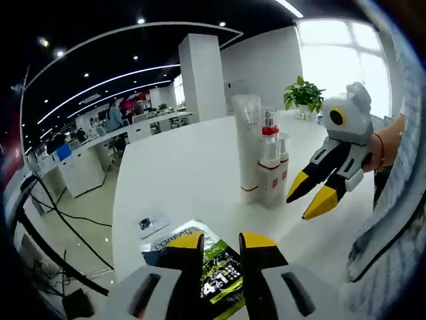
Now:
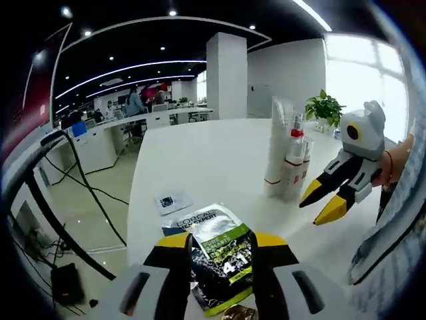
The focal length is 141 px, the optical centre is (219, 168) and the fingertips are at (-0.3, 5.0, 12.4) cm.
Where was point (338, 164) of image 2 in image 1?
[324, 153]
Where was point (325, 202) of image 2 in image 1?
[313, 194]
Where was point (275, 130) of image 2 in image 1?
[242, 133]
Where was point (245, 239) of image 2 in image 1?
[225, 255]
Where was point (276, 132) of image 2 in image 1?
[243, 135]
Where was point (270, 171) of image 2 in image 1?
[244, 176]
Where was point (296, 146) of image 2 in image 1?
[269, 148]
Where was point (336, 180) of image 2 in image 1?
[324, 170]
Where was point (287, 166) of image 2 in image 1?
[262, 170]
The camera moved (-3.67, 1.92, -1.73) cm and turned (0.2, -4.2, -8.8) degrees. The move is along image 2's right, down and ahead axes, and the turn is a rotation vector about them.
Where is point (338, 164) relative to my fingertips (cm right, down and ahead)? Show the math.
In image 1: (324, 153)
Lens distortion: too large to triangulate
Depth by eye: about 16.4 cm
Right of the camera: about 18.9 cm
Down from the camera: about -0.7 cm
Offset = (right, down, depth) - fingertips = (18.9, -0.7, 16.4) - (-0.3, 5.0, 12.4) = (19.2, -5.7, 4.0) cm
Between the fingers? no
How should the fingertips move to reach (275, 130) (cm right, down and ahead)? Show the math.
In image 1: (242, 133)
Lens distortion: too large to triangulate
Depth by eye: about 20.6 cm
Right of the camera: about 9.0 cm
Down from the camera: about -6.1 cm
Offset = (right, down, depth) - fingertips = (9.0, -6.1, 20.6) - (-0.3, 5.0, 12.4) = (9.3, -11.1, 8.2) cm
Between the fingers? no
